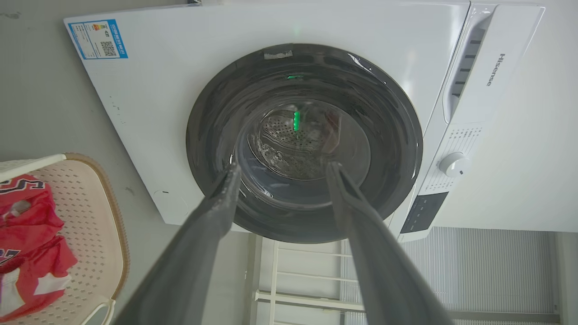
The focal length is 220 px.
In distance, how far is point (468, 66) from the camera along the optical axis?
1.172 ft

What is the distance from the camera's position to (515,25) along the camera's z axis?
31.6cm

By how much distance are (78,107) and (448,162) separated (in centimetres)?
79.6

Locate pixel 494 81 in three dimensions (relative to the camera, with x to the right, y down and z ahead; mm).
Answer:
(354, -128, 366)

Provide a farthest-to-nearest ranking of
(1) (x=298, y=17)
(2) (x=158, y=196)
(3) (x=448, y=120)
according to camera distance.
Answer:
(2) (x=158, y=196) > (3) (x=448, y=120) > (1) (x=298, y=17)

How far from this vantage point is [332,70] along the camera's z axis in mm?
353

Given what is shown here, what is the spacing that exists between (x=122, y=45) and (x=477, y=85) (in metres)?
0.647

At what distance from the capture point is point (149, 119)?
48.7cm

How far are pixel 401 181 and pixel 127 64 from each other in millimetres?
589

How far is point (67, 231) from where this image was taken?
39.6cm

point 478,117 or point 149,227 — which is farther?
point 149,227

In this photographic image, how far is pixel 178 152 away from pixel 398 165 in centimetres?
48.5

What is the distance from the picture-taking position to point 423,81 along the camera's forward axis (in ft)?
1.197

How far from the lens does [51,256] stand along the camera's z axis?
0.355 m

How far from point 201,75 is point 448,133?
49.4cm

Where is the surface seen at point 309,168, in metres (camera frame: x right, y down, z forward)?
(0.053, 0.032, 0.552)

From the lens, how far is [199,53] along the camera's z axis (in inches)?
15.36

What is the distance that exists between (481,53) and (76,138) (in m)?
0.764

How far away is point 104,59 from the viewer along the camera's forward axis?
426 millimetres

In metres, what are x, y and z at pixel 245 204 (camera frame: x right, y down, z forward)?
(-0.104, 0.122, 0.545)

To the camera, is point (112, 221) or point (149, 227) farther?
point (149, 227)

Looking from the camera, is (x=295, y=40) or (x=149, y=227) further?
(x=149, y=227)

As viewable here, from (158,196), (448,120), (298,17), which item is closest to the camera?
(298,17)
